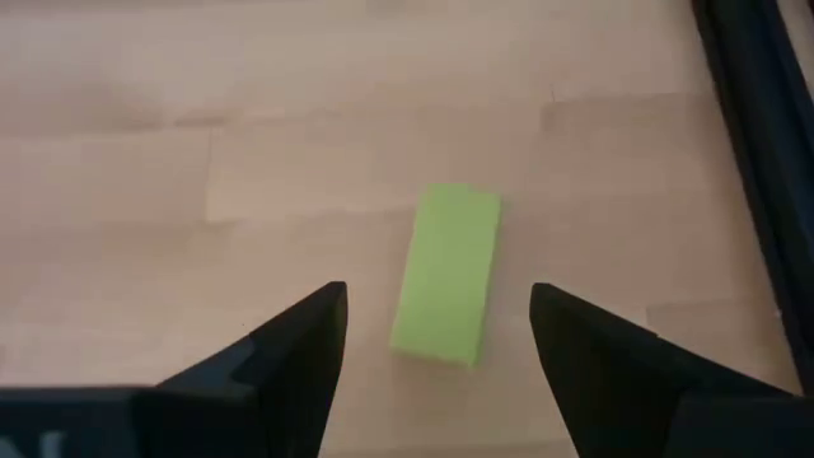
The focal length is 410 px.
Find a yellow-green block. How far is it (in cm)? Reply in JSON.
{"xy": [445, 286], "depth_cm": 13.9}
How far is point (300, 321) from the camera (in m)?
0.079
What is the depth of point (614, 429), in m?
0.072
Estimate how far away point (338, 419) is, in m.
0.155
